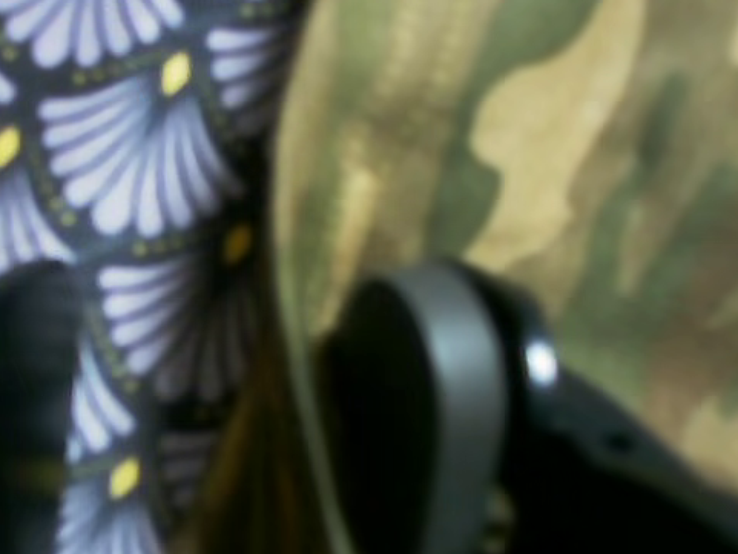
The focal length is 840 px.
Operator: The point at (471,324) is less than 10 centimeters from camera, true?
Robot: yes
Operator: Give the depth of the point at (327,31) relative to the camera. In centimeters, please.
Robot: 10.6 centimeters
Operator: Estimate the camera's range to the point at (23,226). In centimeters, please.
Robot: 12.0 centimeters
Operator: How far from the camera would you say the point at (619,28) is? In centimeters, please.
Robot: 11.9 centimeters
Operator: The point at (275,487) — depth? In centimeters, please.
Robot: 11.7 centimeters
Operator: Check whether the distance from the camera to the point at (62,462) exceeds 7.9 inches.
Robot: no
